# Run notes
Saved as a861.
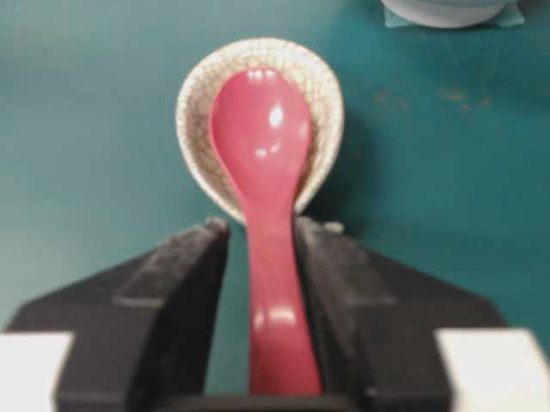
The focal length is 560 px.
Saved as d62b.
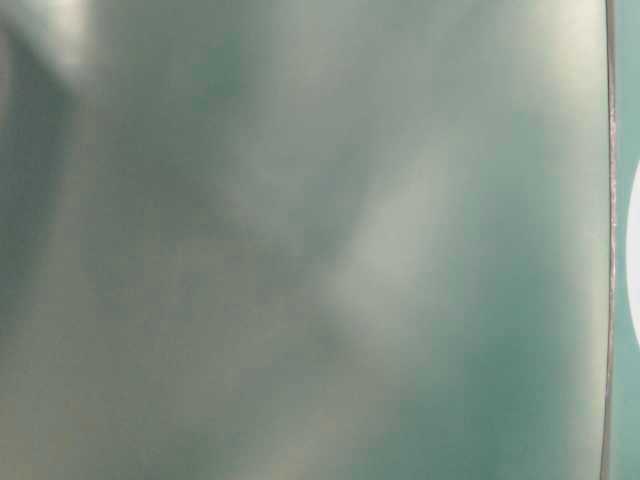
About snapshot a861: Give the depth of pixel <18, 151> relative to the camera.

24.2 centimeters

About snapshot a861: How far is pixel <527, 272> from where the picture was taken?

19.5 centimeters

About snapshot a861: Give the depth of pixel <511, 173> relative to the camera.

21.9 centimeters

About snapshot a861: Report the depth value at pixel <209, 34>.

28.0 centimeters

